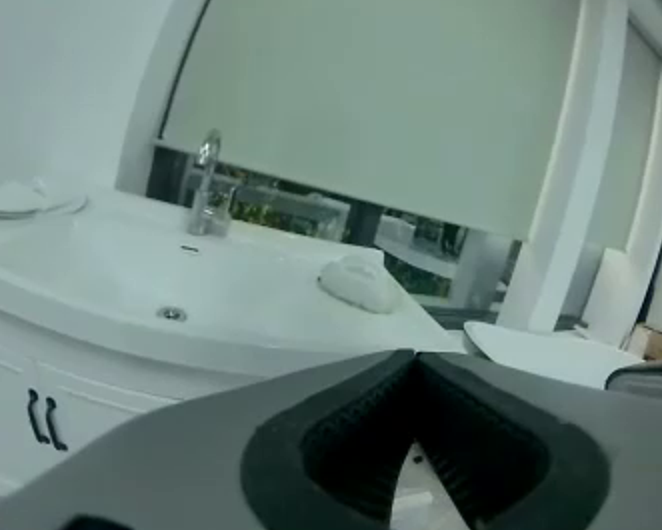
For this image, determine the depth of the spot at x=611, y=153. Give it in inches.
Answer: about 45.8 inches
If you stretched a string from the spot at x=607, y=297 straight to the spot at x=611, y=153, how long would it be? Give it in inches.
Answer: about 41.7 inches
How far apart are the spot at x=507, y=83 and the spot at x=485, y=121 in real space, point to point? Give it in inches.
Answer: about 8.3 inches
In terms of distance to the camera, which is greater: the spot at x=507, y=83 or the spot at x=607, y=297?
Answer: the spot at x=607, y=297
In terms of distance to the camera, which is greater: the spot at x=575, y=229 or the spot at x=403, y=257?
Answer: the spot at x=403, y=257
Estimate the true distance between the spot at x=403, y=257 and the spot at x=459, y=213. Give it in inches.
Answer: about 28.8 inches
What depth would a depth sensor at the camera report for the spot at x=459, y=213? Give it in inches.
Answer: about 44.0 inches
